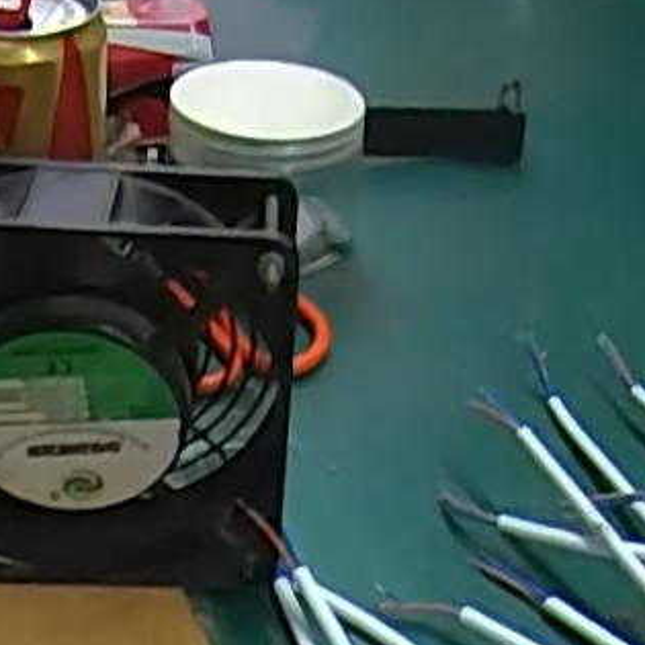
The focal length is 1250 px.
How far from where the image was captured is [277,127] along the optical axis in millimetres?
503

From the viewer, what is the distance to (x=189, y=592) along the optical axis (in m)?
0.37

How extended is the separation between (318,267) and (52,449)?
226 millimetres

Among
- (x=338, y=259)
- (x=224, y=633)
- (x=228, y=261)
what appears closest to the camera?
(x=228, y=261)

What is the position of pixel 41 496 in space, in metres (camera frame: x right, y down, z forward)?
(-0.079, 0.049, 0.357)

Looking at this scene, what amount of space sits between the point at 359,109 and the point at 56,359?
23.8cm

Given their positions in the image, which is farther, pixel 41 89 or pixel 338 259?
pixel 338 259

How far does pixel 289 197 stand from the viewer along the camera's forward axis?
35.1 centimetres

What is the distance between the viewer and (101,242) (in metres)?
0.32

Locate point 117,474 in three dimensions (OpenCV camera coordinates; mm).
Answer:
(-57, 42, 352)

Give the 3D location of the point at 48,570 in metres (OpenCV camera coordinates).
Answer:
(-0.081, 0.073, 0.376)

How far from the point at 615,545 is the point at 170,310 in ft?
0.50

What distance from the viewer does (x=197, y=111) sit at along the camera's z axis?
523 millimetres

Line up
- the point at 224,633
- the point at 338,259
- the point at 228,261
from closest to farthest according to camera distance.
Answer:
the point at 228,261, the point at 224,633, the point at 338,259

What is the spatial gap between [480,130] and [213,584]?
1.151ft

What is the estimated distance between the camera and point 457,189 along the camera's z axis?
25.39 inches

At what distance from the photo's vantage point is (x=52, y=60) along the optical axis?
362 millimetres

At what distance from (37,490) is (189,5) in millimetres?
316

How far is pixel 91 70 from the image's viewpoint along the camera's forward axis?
0.39 metres

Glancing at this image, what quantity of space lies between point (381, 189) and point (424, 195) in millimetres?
23

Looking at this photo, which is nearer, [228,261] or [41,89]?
[228,261]

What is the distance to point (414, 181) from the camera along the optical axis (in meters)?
0.64

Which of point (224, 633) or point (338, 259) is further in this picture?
point (338, 259)
